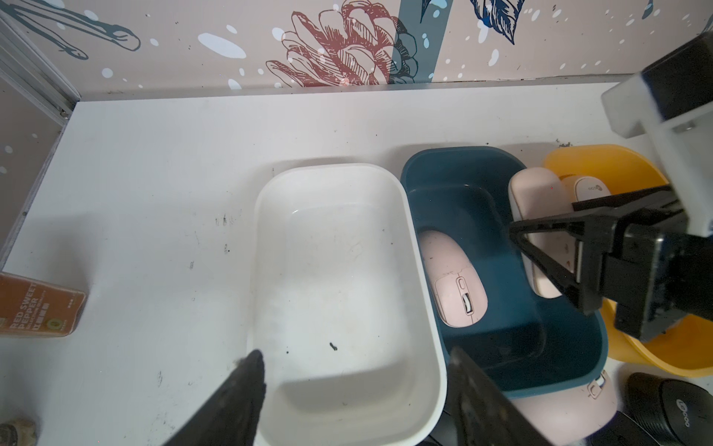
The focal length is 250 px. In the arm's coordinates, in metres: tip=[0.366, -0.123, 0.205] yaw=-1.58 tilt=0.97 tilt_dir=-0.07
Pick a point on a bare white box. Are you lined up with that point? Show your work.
Bare white box: at (332, 247)
Spot straight below the gripper: (339, 362)
Gap right in the picture ~ -0.012 m
Gap up in the picture ~ 0.118 m
Picture right, in the arm's axes = (cos(yaw), sin(yaw)) = (cos(-1.58), sin(-1.58)) = (-0.009, -1.000)
Picture up, in the arm's axes = (-sin(yaw), cos(yaw)) = (1.000, -0.009)
Move = gap right * picture right + gap up * picture up = -0.012 * (-0.009, -1.000) + 0.118 * (1.000, -0.009) = (0.118, 0.011) m
Target = tip + move = (0.366, -0.123) + (0.118, 0.011) = (0.484, -0.112) m
Distance to move = sqrt(0.118**2 + 0.011**2) = 0.119 m
Lined up (within 0.02 m)? 0.119 >= 0.02, so no
